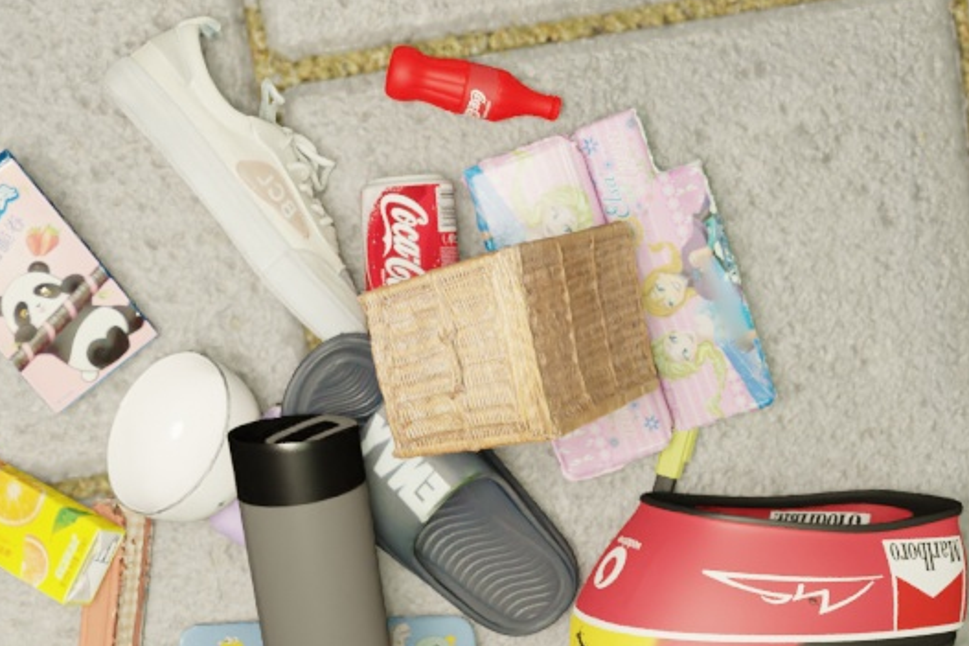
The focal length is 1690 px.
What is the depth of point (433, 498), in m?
1.085
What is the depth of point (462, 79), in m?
1.123
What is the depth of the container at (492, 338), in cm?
105.3
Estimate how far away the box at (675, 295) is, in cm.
115.7
